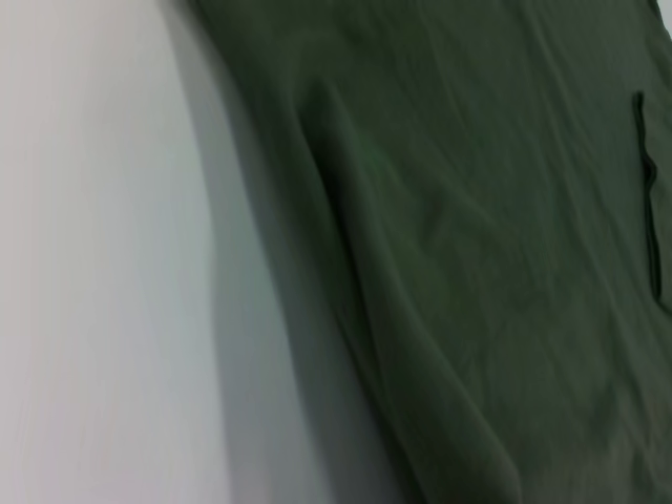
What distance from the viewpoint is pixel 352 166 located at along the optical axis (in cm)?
23.6

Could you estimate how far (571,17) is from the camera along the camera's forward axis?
0.43 metres

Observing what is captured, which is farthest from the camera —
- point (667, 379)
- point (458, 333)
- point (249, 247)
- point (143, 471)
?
point (667, 379)

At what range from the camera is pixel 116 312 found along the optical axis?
0.545ft

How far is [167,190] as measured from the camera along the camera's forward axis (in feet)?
0.61

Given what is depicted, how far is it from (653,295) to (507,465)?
0.20 metres

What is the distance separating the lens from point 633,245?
380mm

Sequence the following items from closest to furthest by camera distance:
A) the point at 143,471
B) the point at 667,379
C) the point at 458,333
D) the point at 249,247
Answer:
the point at 143,471 < the point at 249,247 < the point at 458,333 < the point at 667,379

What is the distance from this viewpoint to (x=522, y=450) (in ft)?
0.82

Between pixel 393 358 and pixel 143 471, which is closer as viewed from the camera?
pixel 143 471

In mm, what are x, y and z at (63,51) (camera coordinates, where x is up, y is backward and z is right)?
(57, -179, -74)

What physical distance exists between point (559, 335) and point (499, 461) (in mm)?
91

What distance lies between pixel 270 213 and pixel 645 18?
47.4cm

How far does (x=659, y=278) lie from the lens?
388mm

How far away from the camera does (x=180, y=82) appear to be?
0.20m

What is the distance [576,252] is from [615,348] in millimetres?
51

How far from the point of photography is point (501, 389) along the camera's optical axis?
25.6cm

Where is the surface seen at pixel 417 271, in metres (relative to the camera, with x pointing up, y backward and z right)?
(-0.006, -0.246, 0.034)

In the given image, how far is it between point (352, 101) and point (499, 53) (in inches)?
5.33

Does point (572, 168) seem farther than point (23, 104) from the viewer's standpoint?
Yes

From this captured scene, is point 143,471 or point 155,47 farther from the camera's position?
point 155,47

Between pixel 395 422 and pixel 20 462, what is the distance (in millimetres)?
121

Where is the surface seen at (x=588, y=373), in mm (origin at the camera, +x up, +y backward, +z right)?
(-55, -301, 121)
